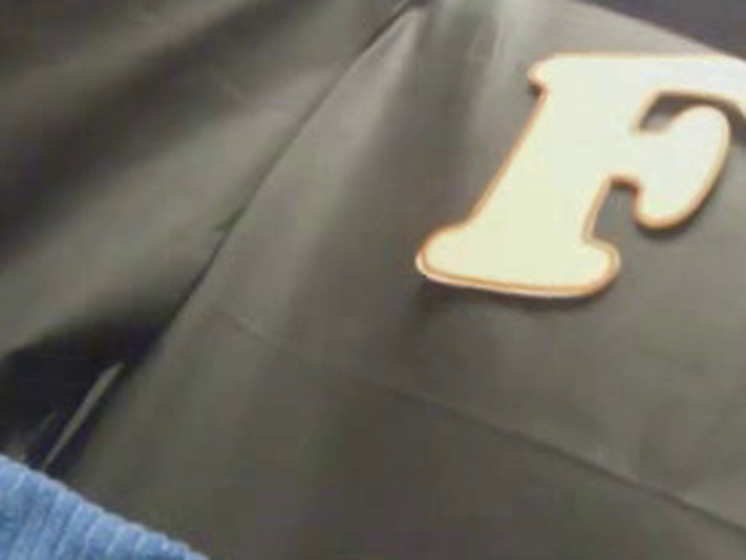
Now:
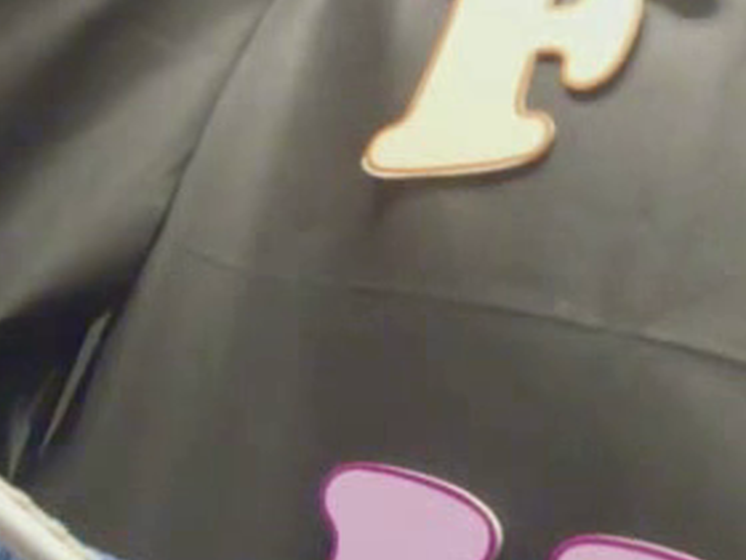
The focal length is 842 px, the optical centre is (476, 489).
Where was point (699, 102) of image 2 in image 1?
out of view
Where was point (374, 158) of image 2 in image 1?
[429, 258]
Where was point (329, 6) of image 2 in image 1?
[406, 82]
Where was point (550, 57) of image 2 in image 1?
[625, 185]
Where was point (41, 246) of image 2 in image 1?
[76, 277]
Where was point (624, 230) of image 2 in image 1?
[674, 382]
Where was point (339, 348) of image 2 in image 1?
[363, 449]
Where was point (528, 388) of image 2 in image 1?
[552, 527]
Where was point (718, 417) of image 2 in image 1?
out of view
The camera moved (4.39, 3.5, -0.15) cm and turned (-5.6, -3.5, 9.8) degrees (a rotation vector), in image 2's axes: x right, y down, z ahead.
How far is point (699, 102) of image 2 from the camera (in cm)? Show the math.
Match in image 1: out of view, so can't triangulate
Estimated depth ≈ 50.9 cm
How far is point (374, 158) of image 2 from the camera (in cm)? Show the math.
Match in image 1: (429, 258)
Lens distortion: too large to triangulate
Estimated depth ≈ 61.5 cm
